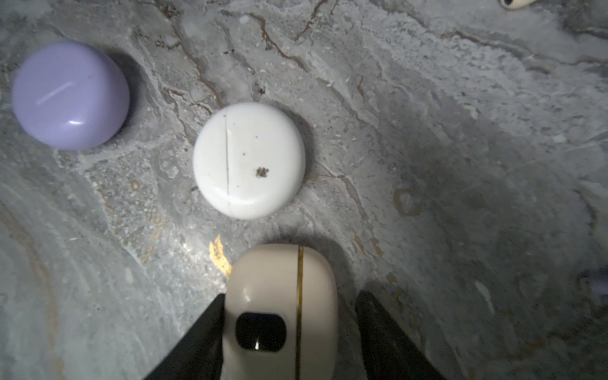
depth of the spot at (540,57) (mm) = 106
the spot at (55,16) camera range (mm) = 124
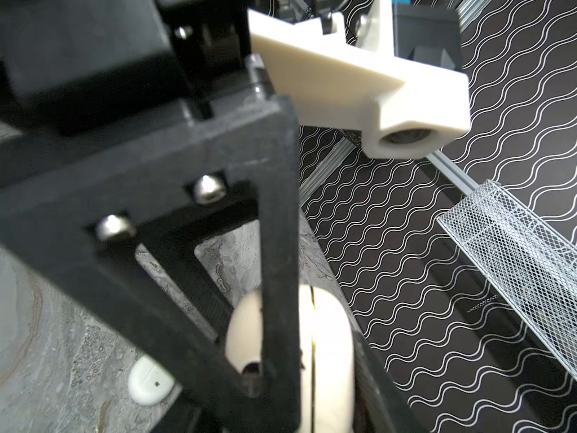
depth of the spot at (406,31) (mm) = 83
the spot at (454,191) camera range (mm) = 582
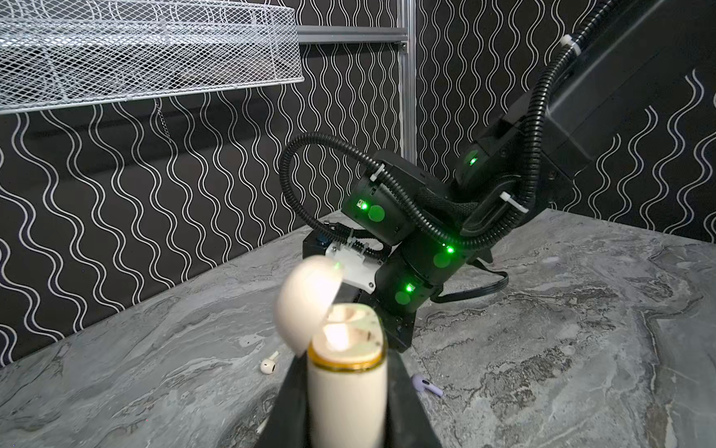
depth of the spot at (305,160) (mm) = 688
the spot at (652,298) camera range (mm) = 392
